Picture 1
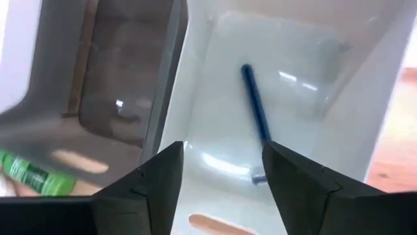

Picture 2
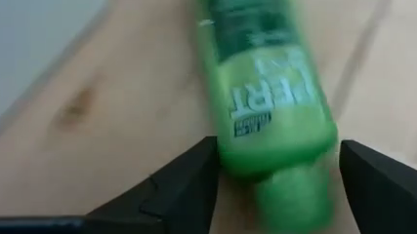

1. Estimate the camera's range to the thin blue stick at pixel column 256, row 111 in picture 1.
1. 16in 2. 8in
2
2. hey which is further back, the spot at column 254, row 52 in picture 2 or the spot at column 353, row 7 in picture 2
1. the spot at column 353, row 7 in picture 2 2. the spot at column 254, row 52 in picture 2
1
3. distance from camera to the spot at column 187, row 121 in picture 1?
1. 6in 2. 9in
2
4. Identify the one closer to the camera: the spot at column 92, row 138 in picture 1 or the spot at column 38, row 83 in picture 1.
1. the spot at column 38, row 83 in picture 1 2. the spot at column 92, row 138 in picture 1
1
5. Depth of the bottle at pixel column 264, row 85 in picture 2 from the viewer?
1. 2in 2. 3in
2
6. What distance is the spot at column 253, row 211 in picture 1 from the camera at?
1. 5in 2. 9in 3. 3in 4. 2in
2
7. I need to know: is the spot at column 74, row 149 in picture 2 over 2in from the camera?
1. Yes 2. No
1
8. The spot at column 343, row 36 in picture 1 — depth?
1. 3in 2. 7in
2
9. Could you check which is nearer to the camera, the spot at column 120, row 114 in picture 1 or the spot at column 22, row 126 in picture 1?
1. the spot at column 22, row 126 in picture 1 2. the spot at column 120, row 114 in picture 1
1
